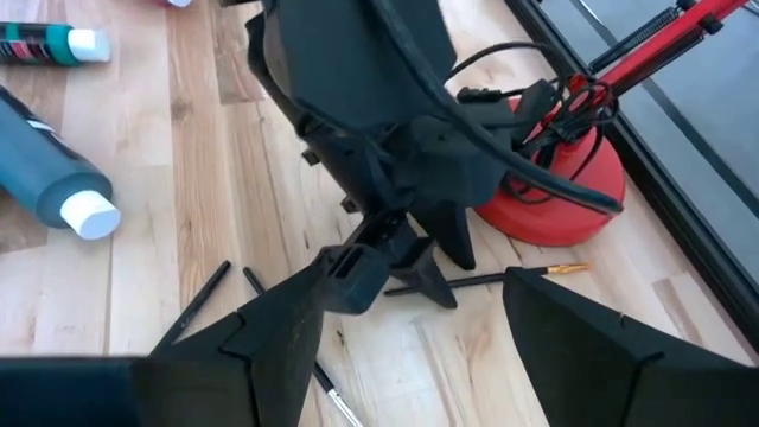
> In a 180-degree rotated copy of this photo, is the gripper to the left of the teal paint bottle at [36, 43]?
Yes
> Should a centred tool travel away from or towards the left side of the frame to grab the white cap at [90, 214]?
Towards
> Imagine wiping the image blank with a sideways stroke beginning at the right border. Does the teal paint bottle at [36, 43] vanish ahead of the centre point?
No
